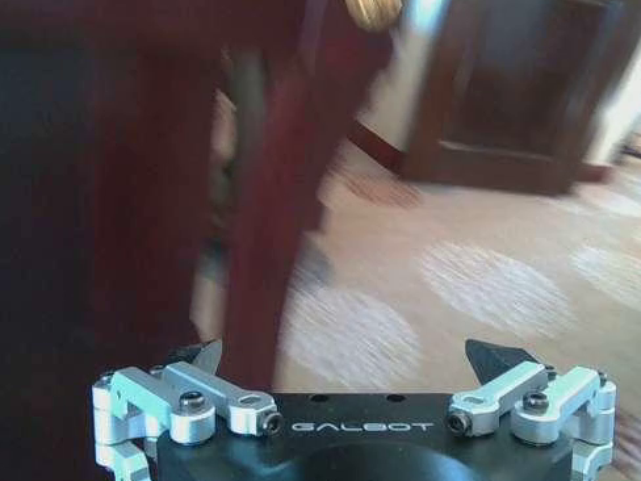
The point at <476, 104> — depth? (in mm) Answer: Depth: 1846mm.
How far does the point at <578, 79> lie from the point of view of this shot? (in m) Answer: 1.879m, roughly.
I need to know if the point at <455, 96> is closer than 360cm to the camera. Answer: yes
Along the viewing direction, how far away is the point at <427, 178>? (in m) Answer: It's roughly 1.971m from the lens.
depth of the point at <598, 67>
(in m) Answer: Maybe 1.872m.
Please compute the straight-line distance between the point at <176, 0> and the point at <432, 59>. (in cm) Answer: It's about 158.6cm.
